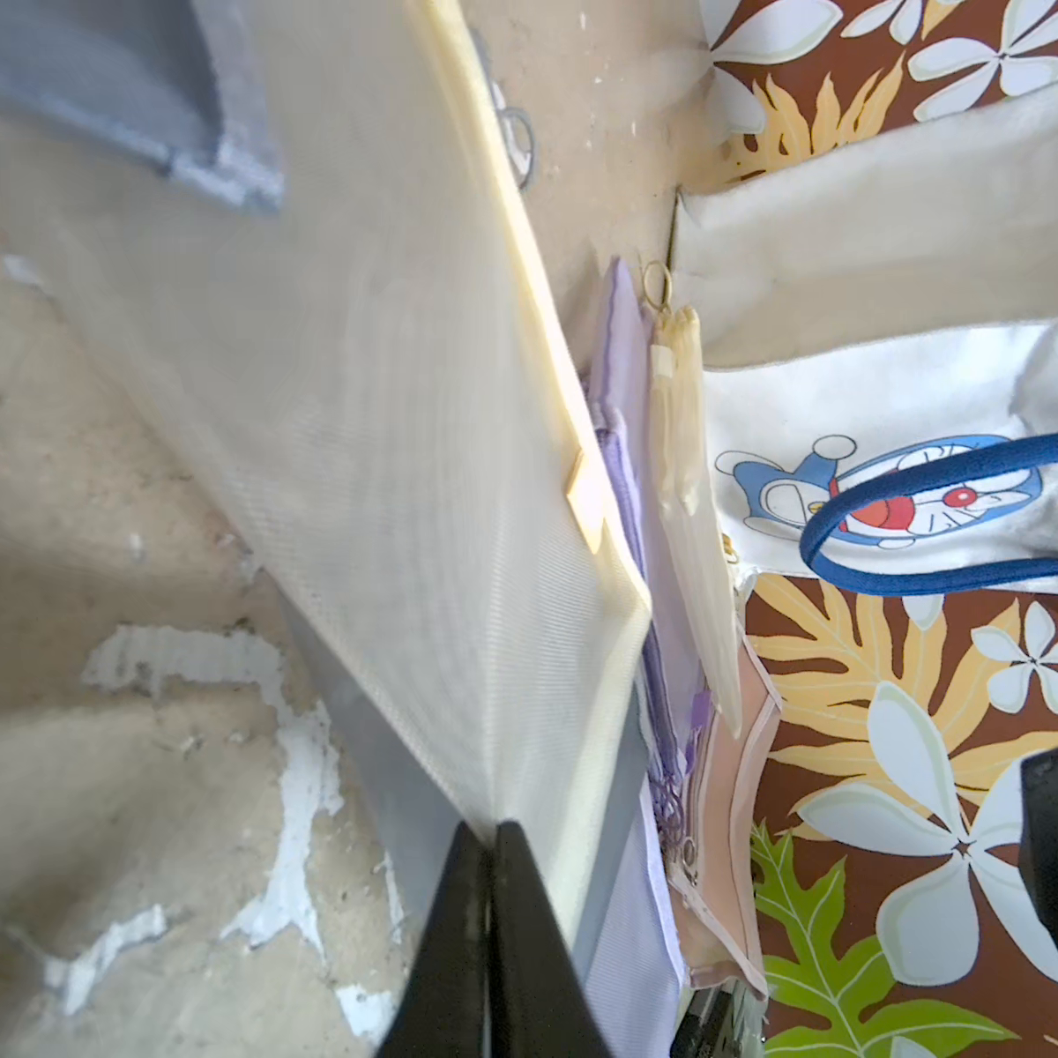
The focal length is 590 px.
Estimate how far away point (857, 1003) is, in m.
0.58
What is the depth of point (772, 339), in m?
0.33
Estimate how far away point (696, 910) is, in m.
0.31
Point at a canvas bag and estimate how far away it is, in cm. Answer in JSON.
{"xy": [975, 299], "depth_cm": 29.1}
